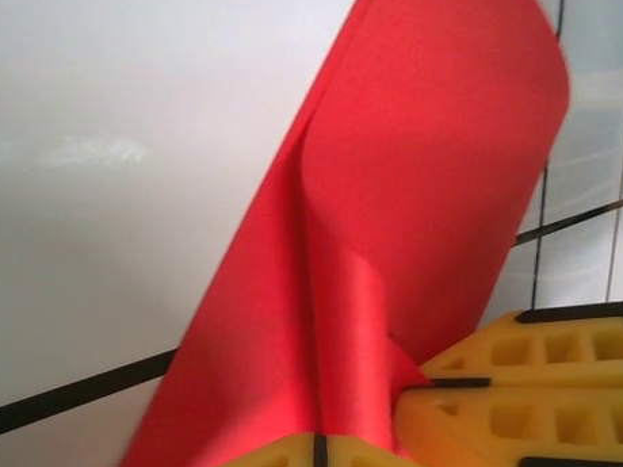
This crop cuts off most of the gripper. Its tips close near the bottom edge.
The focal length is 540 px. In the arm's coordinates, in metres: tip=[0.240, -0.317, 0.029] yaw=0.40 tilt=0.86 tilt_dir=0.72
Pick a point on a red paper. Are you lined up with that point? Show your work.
Red paper: pixel (434, 219)
Going straight down, the gripper lands at: (249, 425)
Error right in the image ~ 0.064 m
Error up in the image ~ 0.035 m
Image right, in the arm's axes = (cos(yaw), sin(yaw)) = (cos(0.40), sin(0.40)) = (0.921, 0.389)
Image up, in the arm's axes = (-sin(yaw), cos(yaw)) = (-0.389, 0.921)
Move = error right * image right + error up * image up = 0.064 * (0.921, 0.389) + 0.035 * (-0.389, 0.921) = (0.045, 0.057) m
New position = tip + move = (0.240, -0.317) + (0.045, 0.057) = (0.285, -0.260) m
Distance to move = sqrt(0.045**2 + 0.057**2) = 0.073 m
Lined up (within 0.02 m)? 0.073 >= 0.02, so no
